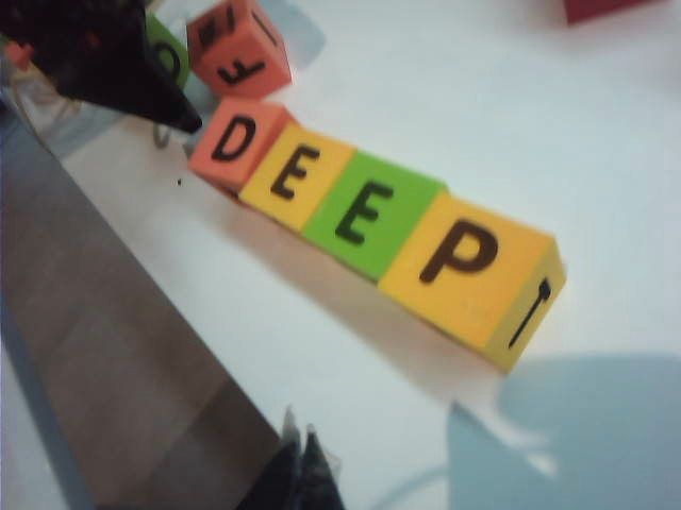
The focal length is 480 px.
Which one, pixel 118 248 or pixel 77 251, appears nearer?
pixel 118 248

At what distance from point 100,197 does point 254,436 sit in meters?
0.832

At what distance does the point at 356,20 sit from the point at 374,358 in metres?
0.243

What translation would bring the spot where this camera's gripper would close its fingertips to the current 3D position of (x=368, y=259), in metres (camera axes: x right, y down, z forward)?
(0.018, -0.034, 0.108)

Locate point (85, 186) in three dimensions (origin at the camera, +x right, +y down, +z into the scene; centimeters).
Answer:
(-22.6, -5.8, 42.2)

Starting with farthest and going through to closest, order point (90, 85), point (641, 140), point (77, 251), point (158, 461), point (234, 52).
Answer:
point (77, 251) → point (158, 461) → point (234, 52) → point (90, 85) → point (641, 140)

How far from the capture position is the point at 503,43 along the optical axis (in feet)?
0.919

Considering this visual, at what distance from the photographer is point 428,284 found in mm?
187

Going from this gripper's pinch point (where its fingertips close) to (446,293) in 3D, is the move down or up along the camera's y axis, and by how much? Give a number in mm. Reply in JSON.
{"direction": "up", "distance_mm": 22}

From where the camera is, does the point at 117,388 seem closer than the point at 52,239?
Yes

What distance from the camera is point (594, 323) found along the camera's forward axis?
202 mm

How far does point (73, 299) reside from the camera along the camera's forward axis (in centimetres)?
160.1

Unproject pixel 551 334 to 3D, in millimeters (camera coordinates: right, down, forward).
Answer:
(88, 35, 208)

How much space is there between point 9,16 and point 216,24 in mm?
127

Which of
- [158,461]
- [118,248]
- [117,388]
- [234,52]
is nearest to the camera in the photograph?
[234,52]

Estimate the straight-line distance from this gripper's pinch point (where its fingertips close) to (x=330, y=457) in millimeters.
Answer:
148

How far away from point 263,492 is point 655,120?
23.5cm

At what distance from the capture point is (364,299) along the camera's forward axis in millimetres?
255

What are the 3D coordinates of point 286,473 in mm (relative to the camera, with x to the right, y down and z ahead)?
(-10, 37, 82)

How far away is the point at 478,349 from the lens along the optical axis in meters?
0.169

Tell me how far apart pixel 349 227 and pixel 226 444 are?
3.464ft

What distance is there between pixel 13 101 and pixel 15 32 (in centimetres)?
32.7

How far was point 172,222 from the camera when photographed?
0.350 metres

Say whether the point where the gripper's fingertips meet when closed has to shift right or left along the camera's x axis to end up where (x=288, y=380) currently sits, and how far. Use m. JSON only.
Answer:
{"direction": "left", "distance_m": 0.022}

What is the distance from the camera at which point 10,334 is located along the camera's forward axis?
419 mm

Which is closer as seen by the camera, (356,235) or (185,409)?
(356,235)

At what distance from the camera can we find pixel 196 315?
305 millimetres
